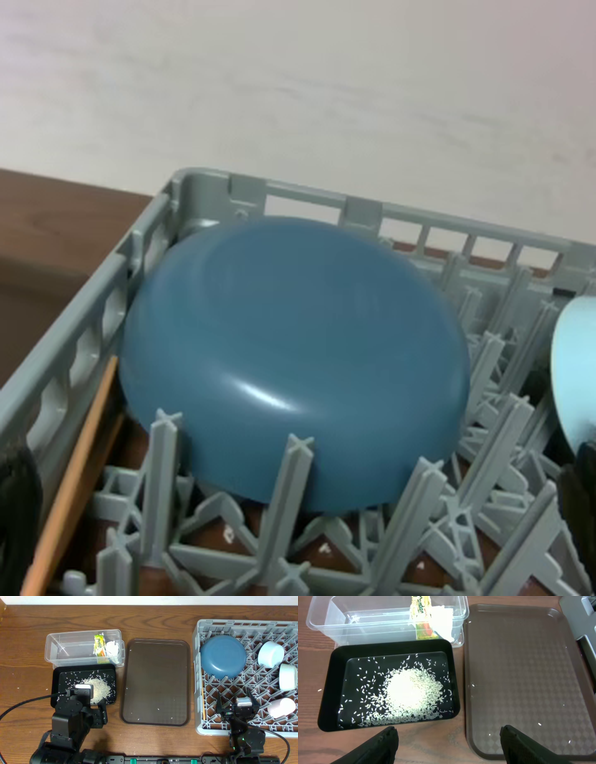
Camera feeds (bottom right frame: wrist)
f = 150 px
Q1. What's farther from the viewpoint: the black tray located at (326,723) or the wrapper located at (420,604)?
A1. The wrapper.

Q2. Measure the wrapper located at (420,604) to the brown tray located at (521,661), straight line.
A2. About 28.5 cm.

Q3. please estimate depth for the tub located at (326,619)
A3. About 32.3 cm.

Q4. Judging by depth only, is the tissue located at (443,619) nearer to the viewer than the brown tray located at (521,661)?
A4. Yep.

Q5. Looking at this photo, what's the depth of the rice located at (410,693)?
A5. About 34.0 cm.

Q6. From where this photo was taken, how far away is pixel (318,674)?
A6. About 35.6 cm.

Q7. depth check: pixel (563,640) vs pixel (457,686), which is farther
A7. Pixel (563,640).

Q8. Pixel (585,612) or pixel (386,711), farther from camera?
A8. Pixel (585,612).

